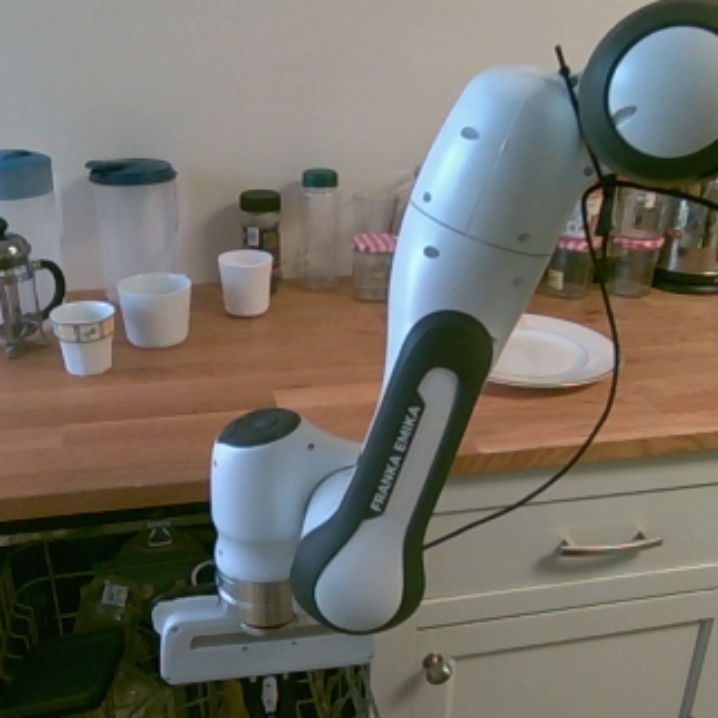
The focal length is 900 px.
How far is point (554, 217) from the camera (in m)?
0.610
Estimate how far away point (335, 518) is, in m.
0.652
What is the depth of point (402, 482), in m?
0.630
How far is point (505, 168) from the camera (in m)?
0.588
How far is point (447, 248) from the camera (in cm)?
61.8
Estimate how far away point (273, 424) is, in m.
0.735
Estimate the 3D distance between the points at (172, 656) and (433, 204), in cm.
46.1
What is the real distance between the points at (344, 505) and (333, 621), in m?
0.088
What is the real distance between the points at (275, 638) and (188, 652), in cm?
7.9
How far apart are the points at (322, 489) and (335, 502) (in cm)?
3.9
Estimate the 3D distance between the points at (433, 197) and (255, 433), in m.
0.237
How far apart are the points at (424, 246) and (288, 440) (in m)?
0.194
